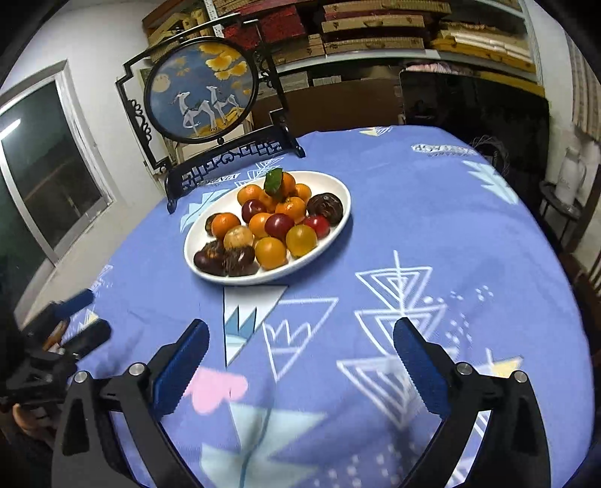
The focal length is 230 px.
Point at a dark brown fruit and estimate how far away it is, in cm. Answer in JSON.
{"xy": [324, 204], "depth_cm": 28.6}
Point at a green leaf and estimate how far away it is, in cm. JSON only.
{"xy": [272, 185], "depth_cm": 30.8}
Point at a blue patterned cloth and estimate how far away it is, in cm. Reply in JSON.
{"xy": [316, 400], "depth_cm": 16.5}
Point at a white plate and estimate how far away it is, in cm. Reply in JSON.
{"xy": [320, 183], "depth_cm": 37.4}
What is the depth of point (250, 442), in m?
0.144
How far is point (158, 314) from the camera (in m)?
0.280
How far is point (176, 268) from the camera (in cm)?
34.7
